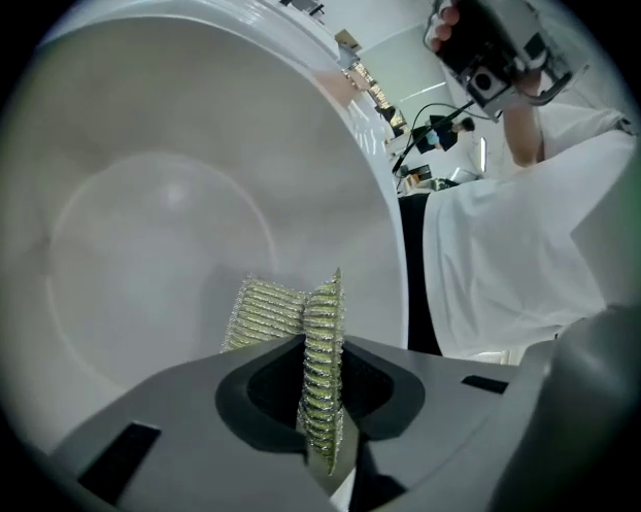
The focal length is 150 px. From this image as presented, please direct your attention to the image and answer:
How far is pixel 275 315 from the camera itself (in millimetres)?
109

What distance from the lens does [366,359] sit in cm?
6.7

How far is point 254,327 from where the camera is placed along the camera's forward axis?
10.5 cm

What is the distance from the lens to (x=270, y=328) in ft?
0.346

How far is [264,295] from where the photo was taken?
114 mm

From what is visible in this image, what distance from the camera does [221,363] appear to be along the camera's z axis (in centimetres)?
6.0

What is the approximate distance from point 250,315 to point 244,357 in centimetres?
4.4

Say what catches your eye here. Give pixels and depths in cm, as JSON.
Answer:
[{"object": "scrubber", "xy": [264, 312], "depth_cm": 11.0}]

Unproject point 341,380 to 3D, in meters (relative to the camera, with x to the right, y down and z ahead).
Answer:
(0.013, 0.076, 0.079)

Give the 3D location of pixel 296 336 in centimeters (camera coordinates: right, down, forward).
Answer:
(-1.6, 5.2, 9.3)

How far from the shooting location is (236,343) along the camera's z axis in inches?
3.95

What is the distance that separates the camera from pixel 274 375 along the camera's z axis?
0.219 feet
